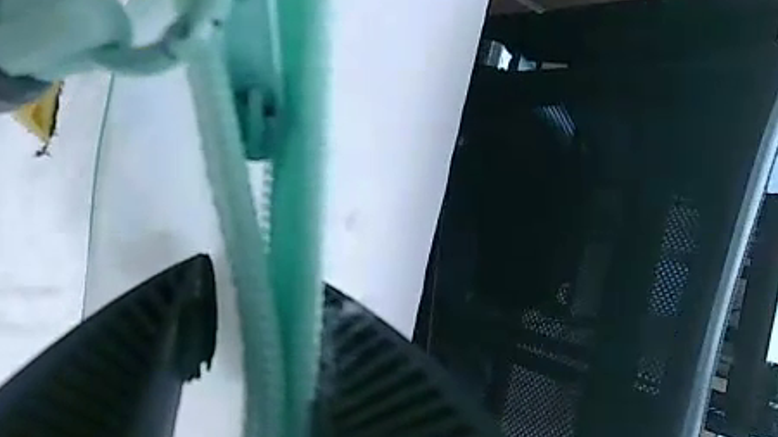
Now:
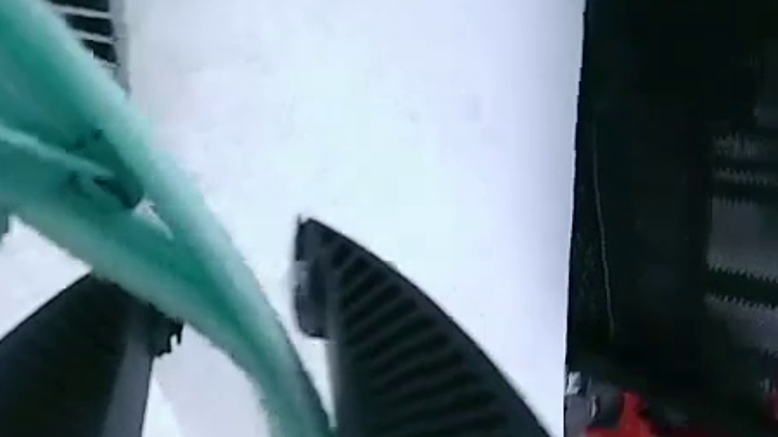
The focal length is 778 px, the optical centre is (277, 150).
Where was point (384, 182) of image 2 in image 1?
hidden
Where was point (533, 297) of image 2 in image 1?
hidden
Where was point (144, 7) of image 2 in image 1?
out of view
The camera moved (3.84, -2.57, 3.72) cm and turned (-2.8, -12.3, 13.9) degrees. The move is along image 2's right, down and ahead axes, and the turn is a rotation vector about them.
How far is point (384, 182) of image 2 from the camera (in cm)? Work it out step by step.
In image 1: hidden, so can't triangulate
Depth by eye ≈ 39.7 cm
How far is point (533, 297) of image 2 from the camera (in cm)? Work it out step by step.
In image 1: hidden, so can't triangulate
Depth by eye ≈ 46.4 cm
